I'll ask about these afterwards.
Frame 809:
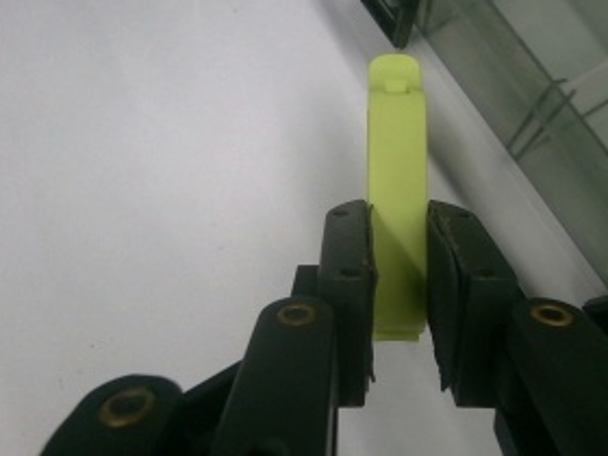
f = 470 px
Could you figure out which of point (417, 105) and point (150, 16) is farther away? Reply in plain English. Between point (150, 16) and point (417, 105), the one that lies farther from the camera is point (150, 16).
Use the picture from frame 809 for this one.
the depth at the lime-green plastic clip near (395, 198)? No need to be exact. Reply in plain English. From where the picture was taken, the lime-green plastic clip near (395, 198) is about 10 cm away.
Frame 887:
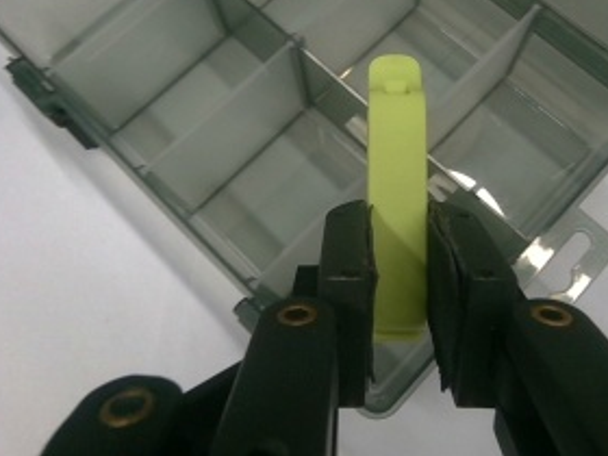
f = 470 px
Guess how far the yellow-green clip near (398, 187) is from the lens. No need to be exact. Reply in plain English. The range from the camera to the yellow-green clip near (398, 187) is 10 cm.
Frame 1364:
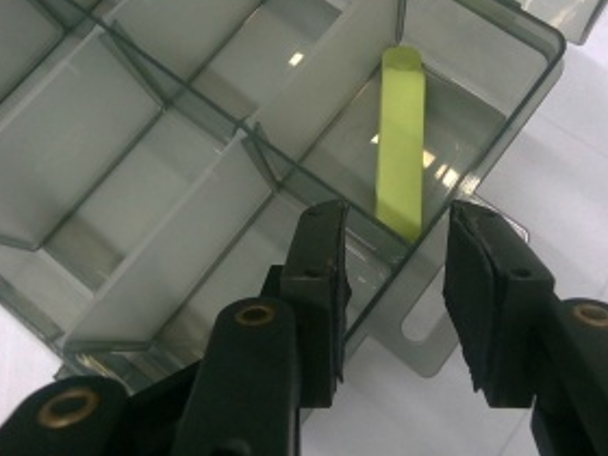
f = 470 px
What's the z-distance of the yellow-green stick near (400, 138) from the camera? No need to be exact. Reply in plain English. The camera sees the yellow-green stick near (400, 138) at a depth of 14 cm.
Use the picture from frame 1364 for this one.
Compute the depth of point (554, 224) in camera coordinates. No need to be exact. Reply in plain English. Relative to the camera, point (554, 224) sits at a depth of 14 cm.
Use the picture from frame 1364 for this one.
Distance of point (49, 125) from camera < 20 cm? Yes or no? Yes
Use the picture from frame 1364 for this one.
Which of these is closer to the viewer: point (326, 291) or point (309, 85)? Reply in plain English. When point (326, 291) and point (309, 85) are compared by distance to the camera, the closer is point (326, 291).
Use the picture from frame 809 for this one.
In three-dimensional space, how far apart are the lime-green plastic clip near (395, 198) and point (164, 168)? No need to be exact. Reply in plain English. In the real scene, the lime-green plastic clip near (395, 198) and point (164, 168) are separated by 8 cm, point to point.
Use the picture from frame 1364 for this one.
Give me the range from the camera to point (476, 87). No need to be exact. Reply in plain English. The range from the camera to point (476, 87) is 15 cm.
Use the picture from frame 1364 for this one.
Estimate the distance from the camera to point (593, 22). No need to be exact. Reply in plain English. The camera's distance to point (593, 22) comes out to 15 cm.
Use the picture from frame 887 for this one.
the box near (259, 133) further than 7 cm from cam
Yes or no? Yes
